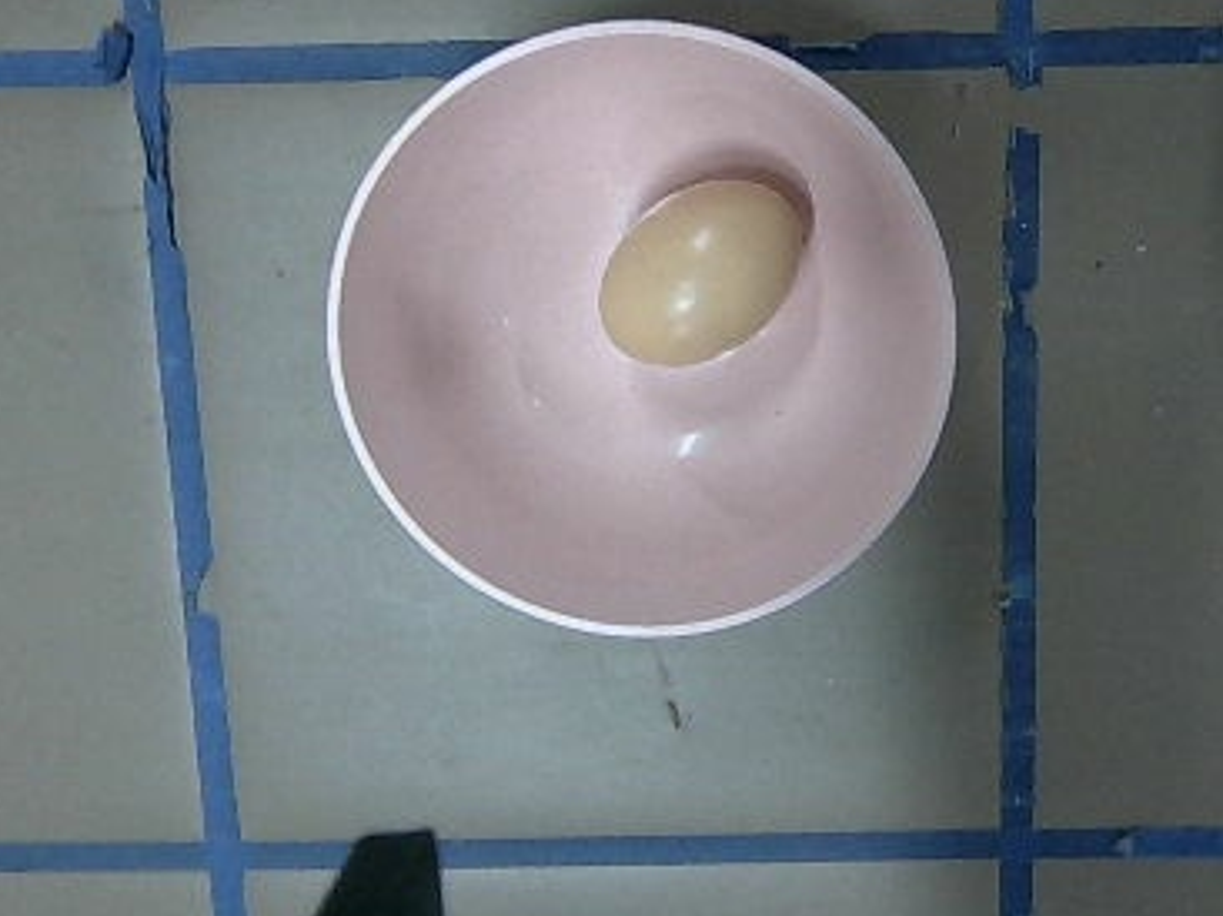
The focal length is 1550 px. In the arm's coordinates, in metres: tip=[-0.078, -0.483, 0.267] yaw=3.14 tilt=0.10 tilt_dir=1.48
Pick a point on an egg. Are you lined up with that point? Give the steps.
Egg: at (703, 269)
Going straight down, the gripper lands at: (837, 323)
Error right in the image ≈ -0.035 m
Error up in the image ≈ 0.019 m
Image right, in the arm's axes = (cos(yaw), sin(yaw)) = (cos(3.14), sin(3.14)) = (-1.000, 0.002)
Image up, in the arm's axes = (-sin(yaw), cos(yaw)) = (-0.002, -1.000)
Move = error right × image right + error up × image up = -0.035 × (-1.000, 0.002) + 0.019 × (-0.002, -1.000) = (0.035, -0.019) m
Goal = tip + move = (-0.078, -0.483) + (0.035, -0.019) = (-0.043, -0.502) m
Length of the move = √(0.035² + (-0.019)²) = 0.040 m
Lined up (within 0.02 m)? 0.040 ≥ 0.02, so no
